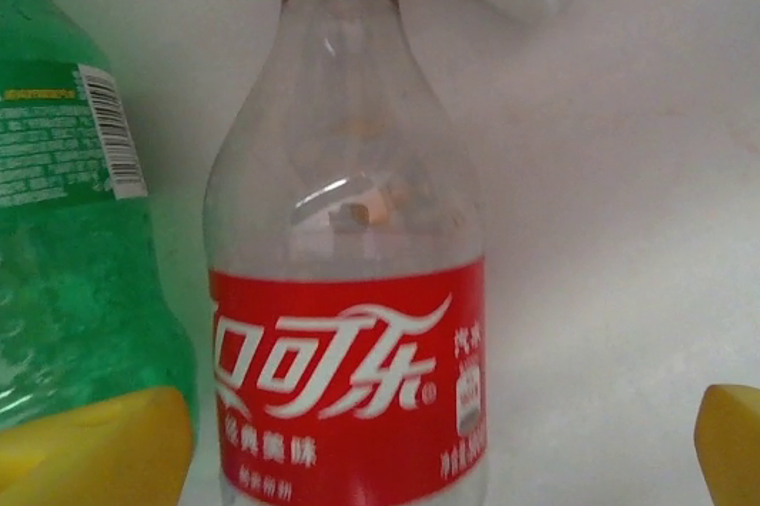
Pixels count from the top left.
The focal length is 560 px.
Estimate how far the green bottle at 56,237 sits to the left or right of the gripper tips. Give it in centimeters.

Should be 8.0 cm left.

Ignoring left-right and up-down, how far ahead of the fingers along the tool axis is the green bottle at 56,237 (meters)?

Something like 0.031 m.

